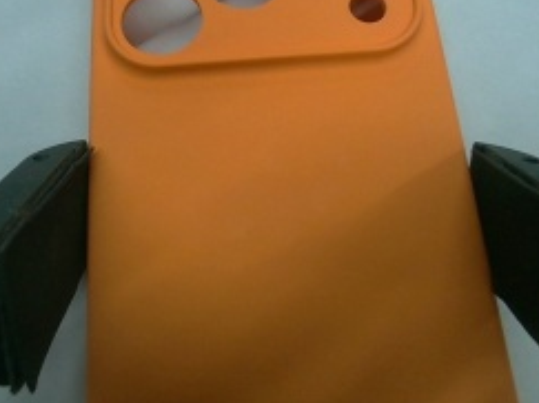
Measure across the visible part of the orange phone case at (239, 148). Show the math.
Physical size ~ 6.6 cm
Edge pixels: (94, 148), (462, 148)
Size in the image = 462 - 94 = 368 px
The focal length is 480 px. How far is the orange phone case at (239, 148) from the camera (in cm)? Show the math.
Distance = focal length * physical size / size in the image = 480 * 6.6 / 368 = 8.6 cm
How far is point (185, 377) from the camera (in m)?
0.07
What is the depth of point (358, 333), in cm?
7.6
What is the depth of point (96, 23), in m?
0.09
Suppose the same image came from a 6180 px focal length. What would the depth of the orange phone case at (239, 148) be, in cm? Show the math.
Distance = focal length * physical size / size in the image = 6180 * 6.6 / 368 = 110.8 cm
